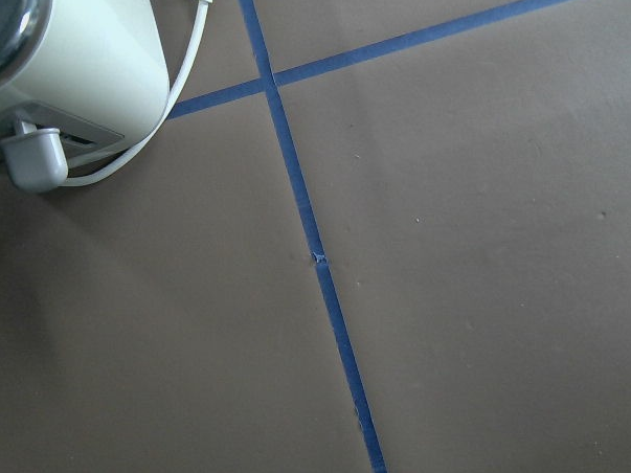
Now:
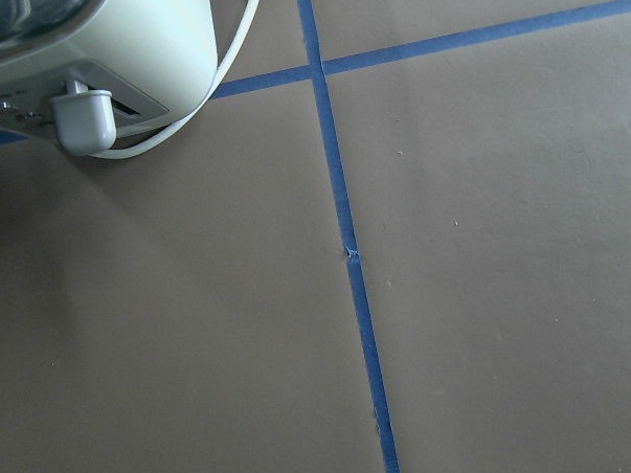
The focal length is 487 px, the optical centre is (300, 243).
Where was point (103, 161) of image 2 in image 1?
[66, 189]
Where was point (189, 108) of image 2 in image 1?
[146, 131]
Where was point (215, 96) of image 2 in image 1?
[171, 117]
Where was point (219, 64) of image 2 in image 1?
[171, 86]
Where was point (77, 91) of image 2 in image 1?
[25, 132]
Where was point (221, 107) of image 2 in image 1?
[178, 126]
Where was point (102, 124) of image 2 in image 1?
[52, 160]
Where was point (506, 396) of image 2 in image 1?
[481, 382]
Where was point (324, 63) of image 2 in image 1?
[276, 75]
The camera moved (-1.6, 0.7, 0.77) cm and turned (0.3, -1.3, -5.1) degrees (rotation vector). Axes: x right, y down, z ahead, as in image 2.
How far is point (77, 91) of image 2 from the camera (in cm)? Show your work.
In image 1: (25, 132)
Lens distortion: small
Without the rotation = (25, 132) rotated by (-0.3, 1.3, 5.1) degrees = (50, 113)
Disparity in x = 50 - 77 = -27 px
Pixels from centre = 50 - 300 = -250 px
Depth = (focal length * move right - pixels from centre * move ahead) / disparity = (487 * (-1.6) - (-250) * 0.77) / (-27) = (-779.2 - (-192.5)) / (-27) = -586.7 / (-27) = 21.7 cm
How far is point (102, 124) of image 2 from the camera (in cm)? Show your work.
In image 1: (52, 160)
Lens distortion: small
Without the rotation = (52, 160) rotated by (-0.3, 1.3, 5.1) degrees = (74, 143)
Disparity in x = 74 - 102 = -28 px
Pixels from centre = 74 - 300 = -226 px
Depth = (focal length * move right - pixels from centre * move ahead) / disparity = (487 * (-1.6) - (-226) * 0.77) / (-28) = (-779.2 - (-174.02)) / (-28) = -605.18 / (-28) = 21.6 cm
